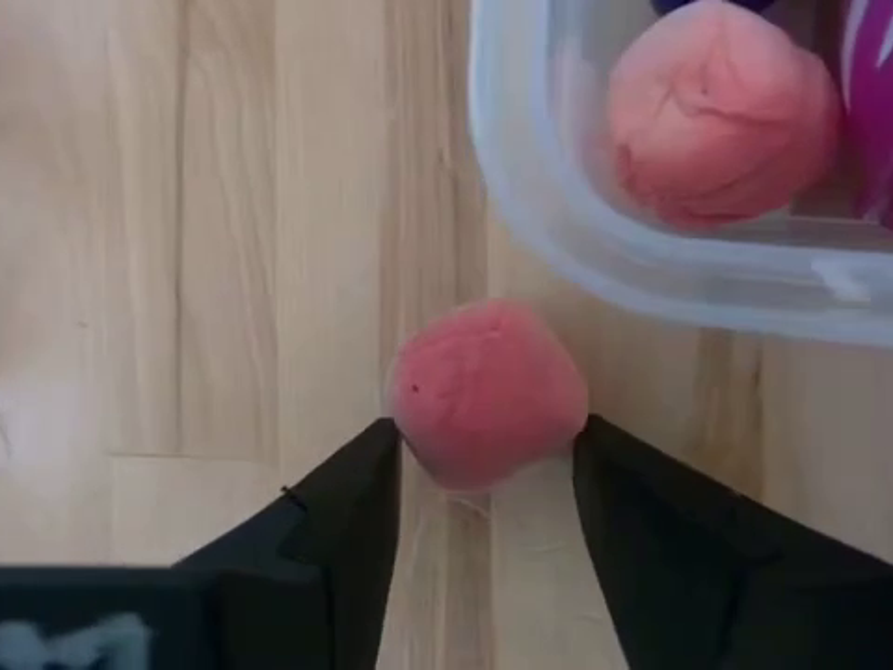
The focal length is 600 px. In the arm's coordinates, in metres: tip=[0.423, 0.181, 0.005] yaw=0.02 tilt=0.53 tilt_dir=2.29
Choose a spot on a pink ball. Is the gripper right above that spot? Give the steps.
Pink ball: at (488, 393)
Going straight down, the gripper lands at: (484, 440)
Error right in the image ≈ 0.005 m
Error up in the image ≈ 0.010 m
Image right, in the arm's axes = (cos(yaw), sin(yaw)) = (cos(0.02), sin(0.02)) = (1.000, 0.020)
Image up, in the arm's axes = (-sin(yaw), cos(yaw)) = (-0.020, 1.000)
Move = error right × image right + error up × image up = 0.005 × (1.000, 0.020) + 0.010 × (-0.020, 1.000) = (0.005, 0.010) m
Target = tip + move = (0.423, 0.181) + (0.005, 0.010) = (0.428, 0.191) m
Length of the move = √(0.005² + 0.010²) = 0.011 m
Lined up (within 0.02 m)? 0.011 < 0.02, so yes
